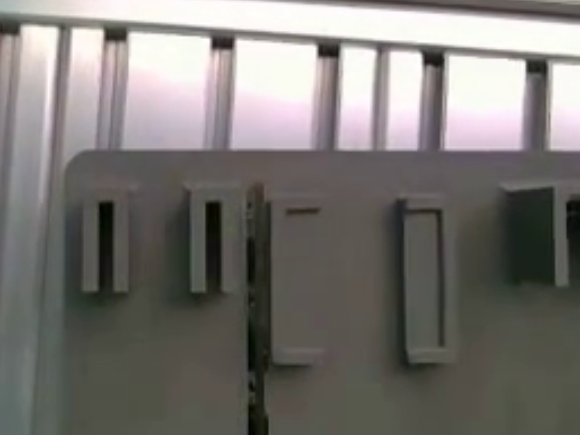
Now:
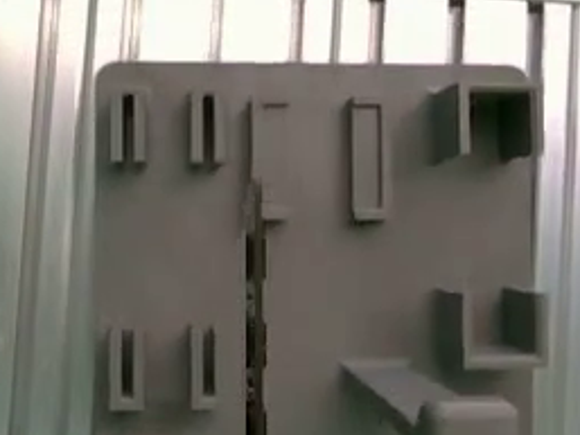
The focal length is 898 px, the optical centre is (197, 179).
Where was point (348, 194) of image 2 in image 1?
[399, 329]
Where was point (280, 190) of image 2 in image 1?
[307, 324]
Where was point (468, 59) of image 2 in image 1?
[553, 145]
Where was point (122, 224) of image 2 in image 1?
[100, 364]
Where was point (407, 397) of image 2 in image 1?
out of view
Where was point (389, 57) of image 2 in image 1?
[449, 142]
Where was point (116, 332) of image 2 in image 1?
out of view
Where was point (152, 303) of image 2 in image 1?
out of view
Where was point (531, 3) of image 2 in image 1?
out of view
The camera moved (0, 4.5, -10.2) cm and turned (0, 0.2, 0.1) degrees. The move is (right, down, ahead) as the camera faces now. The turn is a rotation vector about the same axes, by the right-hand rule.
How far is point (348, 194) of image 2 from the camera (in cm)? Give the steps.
In image 1: (399, 329)
Lens distortion: small
Corrected for the turn = (399, 329) rotated by (0, -0.2, -0.1) degrees = (396, 329)
Shift in y = 329 − 194 = 135 px
Pixels from centre = 329 − 179 = 150 px
Depth = (focal length × move down − pixels from centre × move ahead) ÷ shift = (898 × 4.5 − 150 × (-10.2)) ÷ 135 = (4041 − (-1530)) ÷ 135 = 5571 ÷ 135 = 41.3 cm
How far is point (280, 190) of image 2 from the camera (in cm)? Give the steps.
In image 1: (307, 324)
Lens distortion: small
Corrected for the turn = (307, 324) rotated by (0, -0.2, -0.1) degrees = (304, 324)
Shift in y = 324 − 190 = 134 px
Pixels from centre = 324 − 179 = 145 px
Depth = (focal length × move down − pixels from centre × move ahead) ÷ shift = (898 × 4.5 − 145 × (-10.2)) ÷ 134 = (4041 − (-1479)) ÷ 134 = 5520 ÷ 134 = 41.2 cm
